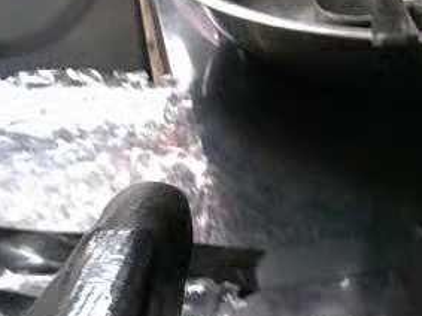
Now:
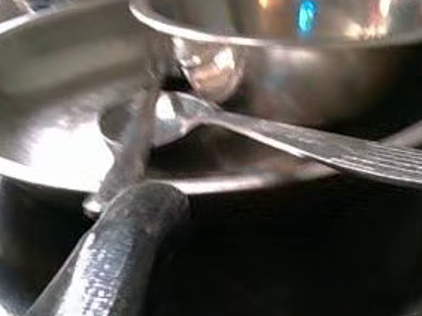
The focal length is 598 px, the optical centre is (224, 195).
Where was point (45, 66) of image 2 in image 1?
out of view
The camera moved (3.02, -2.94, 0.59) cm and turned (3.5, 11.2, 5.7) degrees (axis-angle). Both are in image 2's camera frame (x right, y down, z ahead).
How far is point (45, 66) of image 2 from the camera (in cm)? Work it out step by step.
Same point in image 1: out of view, so can't triangulate
Depth by eye ~ 25.0 cm
